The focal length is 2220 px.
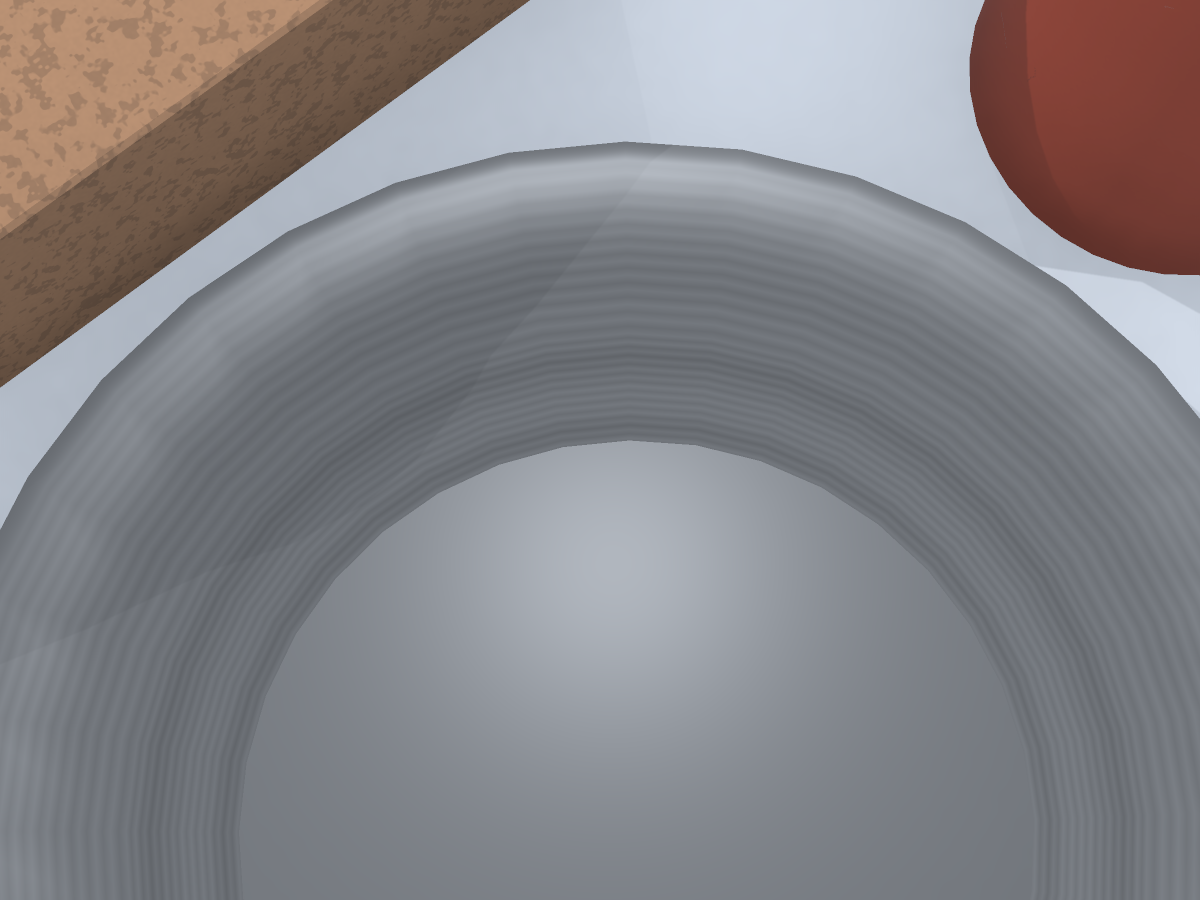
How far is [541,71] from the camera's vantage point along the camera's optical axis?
351 millimetres

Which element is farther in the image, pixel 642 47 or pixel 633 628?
pixel 642 47

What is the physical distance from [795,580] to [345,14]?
0.343 feet

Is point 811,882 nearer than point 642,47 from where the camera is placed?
Yes

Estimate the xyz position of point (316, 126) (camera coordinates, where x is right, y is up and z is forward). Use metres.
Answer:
(-0.043, 0.049, 0.338)

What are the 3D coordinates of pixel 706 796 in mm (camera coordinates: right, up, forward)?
(15, -50, 321)

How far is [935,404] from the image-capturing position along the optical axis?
0.328 meters

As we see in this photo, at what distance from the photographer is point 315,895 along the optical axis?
317mm

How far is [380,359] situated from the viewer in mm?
329

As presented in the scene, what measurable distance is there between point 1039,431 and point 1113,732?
0.045m

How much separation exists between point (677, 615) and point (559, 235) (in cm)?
5.9

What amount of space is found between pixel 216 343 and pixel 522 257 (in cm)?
4.7

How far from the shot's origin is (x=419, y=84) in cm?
35.1

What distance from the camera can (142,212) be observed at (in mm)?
321

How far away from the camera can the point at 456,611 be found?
1.073 feet

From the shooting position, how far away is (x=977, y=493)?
32.6 cm

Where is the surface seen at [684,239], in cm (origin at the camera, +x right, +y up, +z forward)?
(1.3, 3.1, 33.1)

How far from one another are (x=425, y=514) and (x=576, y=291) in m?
0.040

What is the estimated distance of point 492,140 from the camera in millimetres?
349

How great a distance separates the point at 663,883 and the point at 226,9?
137 mm
